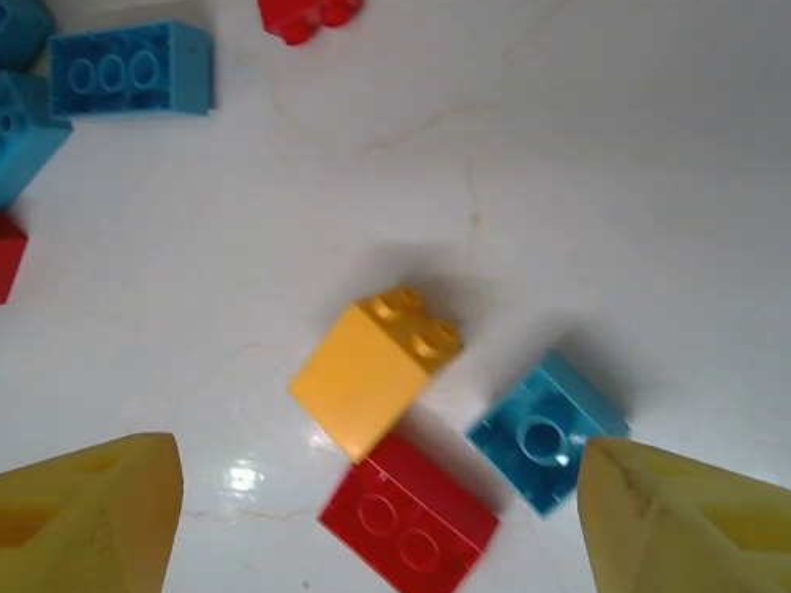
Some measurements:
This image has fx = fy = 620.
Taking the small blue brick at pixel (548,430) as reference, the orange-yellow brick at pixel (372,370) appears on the left side in the photo.
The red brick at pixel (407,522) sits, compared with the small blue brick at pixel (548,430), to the left in the photo.
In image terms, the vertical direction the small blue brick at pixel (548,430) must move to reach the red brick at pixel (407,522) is down.
